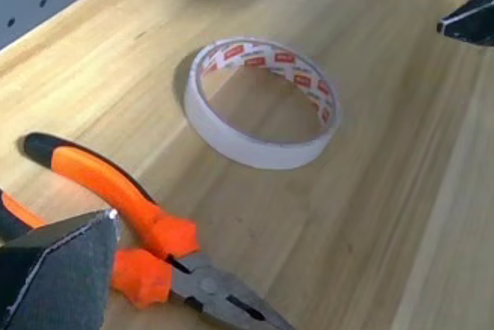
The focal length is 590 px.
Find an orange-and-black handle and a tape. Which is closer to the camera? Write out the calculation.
Orange-and-black handle: at (169, 237), depth ≈ 25.1 cm
Tape: at (246, 149), depth ≈ 30.3 cm
Comparison: 25.1 < 30.3
Closer to the camera: orange-and-black handle
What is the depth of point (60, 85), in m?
0.304
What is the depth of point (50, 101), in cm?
29.5
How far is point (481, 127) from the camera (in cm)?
39.0
